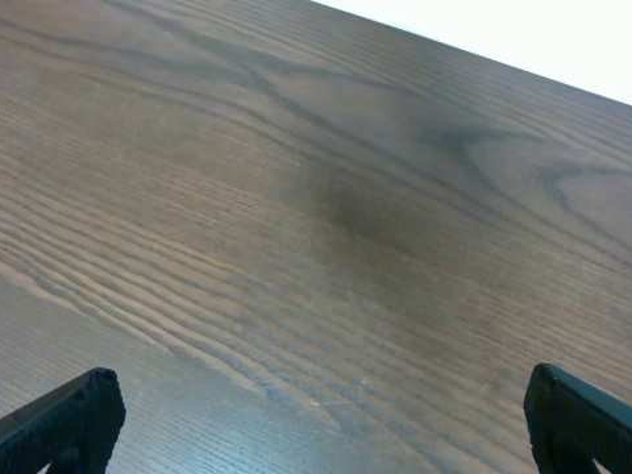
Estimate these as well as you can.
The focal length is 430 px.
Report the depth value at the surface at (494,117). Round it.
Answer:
Looks like 0.38 meters.
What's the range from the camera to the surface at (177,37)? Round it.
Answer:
Looks like 0.40 meters.
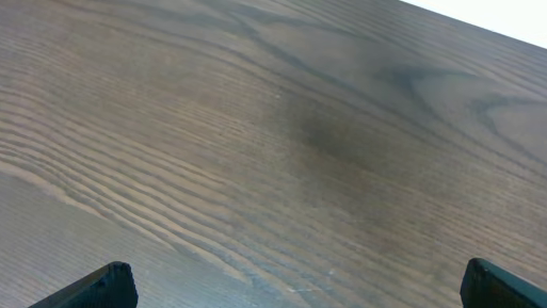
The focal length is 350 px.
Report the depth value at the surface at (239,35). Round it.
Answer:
Looks like 0.39 meters.
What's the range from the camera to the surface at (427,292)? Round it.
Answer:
Looks like 0.30 meters.
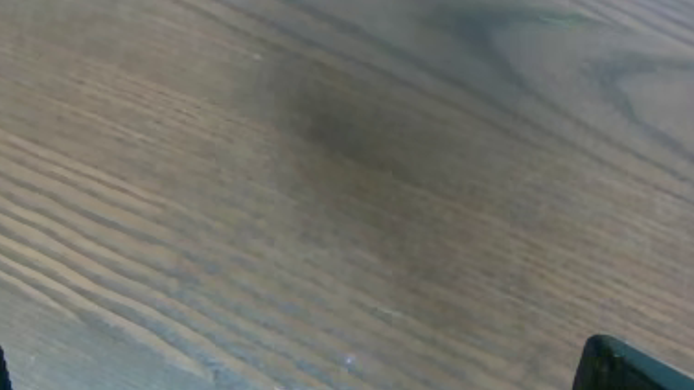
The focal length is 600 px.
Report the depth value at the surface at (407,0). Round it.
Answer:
Looks like 0.38 meters.
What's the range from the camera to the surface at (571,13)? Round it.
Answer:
Looks like 0.39 meters.
